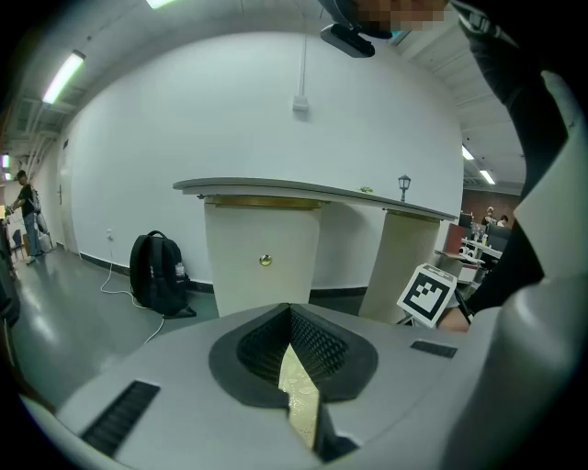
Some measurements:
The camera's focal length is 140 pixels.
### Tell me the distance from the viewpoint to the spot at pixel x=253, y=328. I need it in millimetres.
69 mm

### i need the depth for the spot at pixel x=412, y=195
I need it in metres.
0.889 m

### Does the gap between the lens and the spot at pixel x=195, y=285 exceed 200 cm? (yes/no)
no

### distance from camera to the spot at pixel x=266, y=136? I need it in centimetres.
72.3 cm

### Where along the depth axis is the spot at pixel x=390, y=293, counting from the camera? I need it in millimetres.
591 mm

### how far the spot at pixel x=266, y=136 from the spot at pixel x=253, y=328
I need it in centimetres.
92.6 cm

